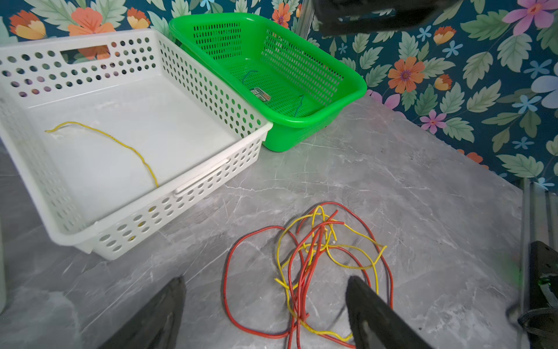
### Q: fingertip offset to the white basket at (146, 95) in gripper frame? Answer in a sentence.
Reaching the white basket means the fingers travel 25.0 centimetres left, 4.6 centimetres up and 36.0 centimetres forward.

